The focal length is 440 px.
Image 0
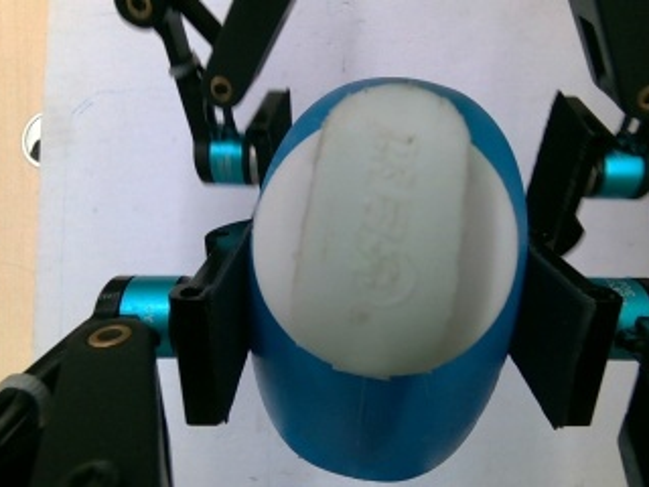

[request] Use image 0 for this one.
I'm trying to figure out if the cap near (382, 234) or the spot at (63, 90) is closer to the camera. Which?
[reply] cap near (382, 234)
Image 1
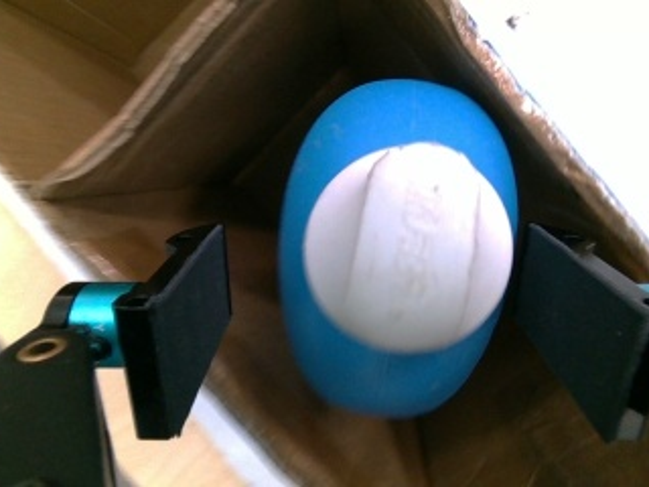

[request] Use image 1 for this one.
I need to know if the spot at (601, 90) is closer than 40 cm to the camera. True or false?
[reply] true
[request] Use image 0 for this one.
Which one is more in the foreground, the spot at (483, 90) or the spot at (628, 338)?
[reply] spot at (628, 338)
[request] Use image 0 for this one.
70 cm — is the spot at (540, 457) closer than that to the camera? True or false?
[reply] true
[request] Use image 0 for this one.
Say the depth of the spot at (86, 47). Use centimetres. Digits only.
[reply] 39.0
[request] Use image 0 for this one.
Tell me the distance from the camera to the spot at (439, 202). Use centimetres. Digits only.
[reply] 6.7
